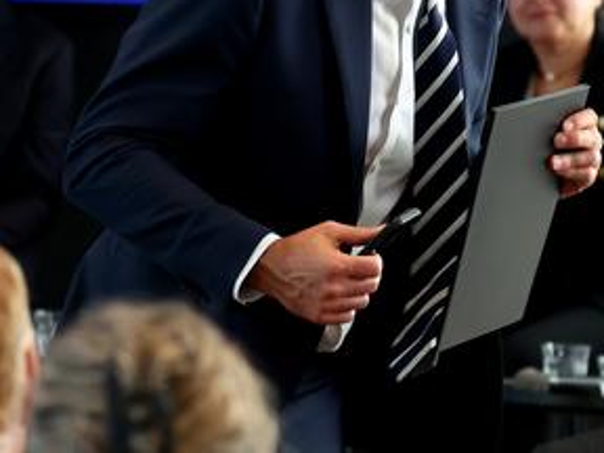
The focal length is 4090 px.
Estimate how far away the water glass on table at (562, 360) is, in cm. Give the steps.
Edges: (541, 360), (590, 360)
Real size ≈ 10.6 cm
Size in the image = 590 - 541 = 49 px
Distance from the camera = focal length * real size / size in the image = 4090 * 10.6 / 49 = 884.8 cm
